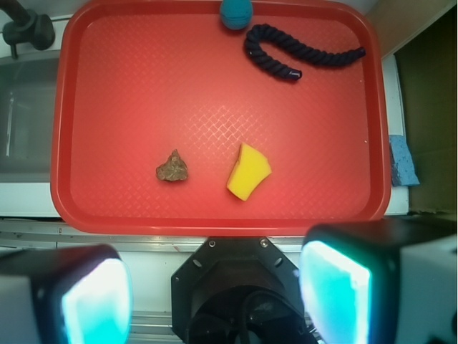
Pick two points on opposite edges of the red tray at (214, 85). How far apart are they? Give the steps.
Actual size: about 41.1 cm
Opposite edges: (54, 117), (386, 117)
Size in pixels = 386 - 54 = 332 px
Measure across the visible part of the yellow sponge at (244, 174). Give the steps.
Actual size: about 5.5 cm
Opposite edges: (233, 193), (260, 152)
Size in pixels = sqrt((260 - 233)^2 + (193 - 152)^2) = 49 px
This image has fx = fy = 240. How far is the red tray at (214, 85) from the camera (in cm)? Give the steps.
Distance from the camera = focal length * actual size / size in pixels = 240 * 41.1 / 332 = 29.7 cm
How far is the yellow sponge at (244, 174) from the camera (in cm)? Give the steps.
Distance from the camera = focal length * actual size / size in pixels = 240 * 5.5 / 49 = 26.9 cm
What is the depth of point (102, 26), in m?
0.307
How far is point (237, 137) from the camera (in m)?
0.293
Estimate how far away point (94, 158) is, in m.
0.292
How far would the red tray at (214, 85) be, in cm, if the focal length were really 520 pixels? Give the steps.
Distance from the camera = focal length * actual size / size in pixels = 520 * 41.1 / 332 = 64.4 cm
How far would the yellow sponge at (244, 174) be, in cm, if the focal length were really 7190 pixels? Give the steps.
Distance from the camera = focal length * actual size / size in pixels = 7190 * 5.5 / 49 = 807.0 cm
